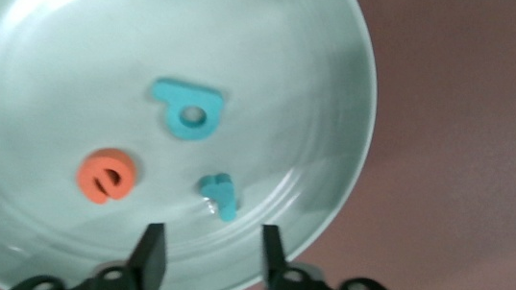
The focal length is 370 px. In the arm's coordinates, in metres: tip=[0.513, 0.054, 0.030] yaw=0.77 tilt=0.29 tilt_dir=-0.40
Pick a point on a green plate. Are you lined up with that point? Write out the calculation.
Green plate: pixel (75, 24)
Going straight down, the gripper lands at: (211, 204)
Error right in the picture ≈ -0.051 m
Error up in the picture ≈ 0.094 m
Picture right, in the arm's axes = (cos(yaw), sin(yaw)) = (cos(0.77), sin(0.77)) = (0.718, 0.696)
Picture up, in the arm's axes = (-sin(yaw), cos(yaw)) = (-0.696, 0.718)
Move = error right × picture right + error up × picture up = -0.051 × (0.718, 0.696) + 0.094 × (-0.696, 0.718) = (-0.102, 0.032) m
Goal = tip + move = (0.513, 0.054) + (-0.102, 0.032) = (0.411, 0.086) m
Length of the move = √((-0.102)² + 0.032²) = 0.107 m
Lined up (within 0.02 m)? 0.107 ≥ 0.02, so no
